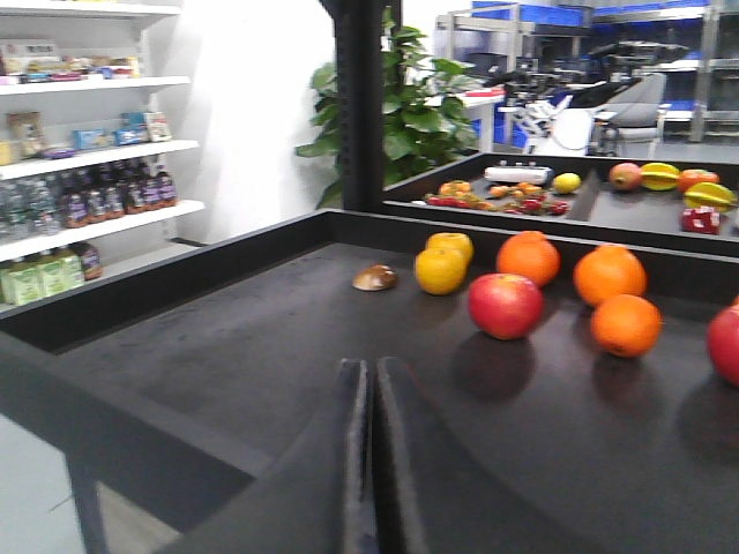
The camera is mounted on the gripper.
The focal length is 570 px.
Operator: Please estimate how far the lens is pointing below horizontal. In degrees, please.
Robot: 21 degrees
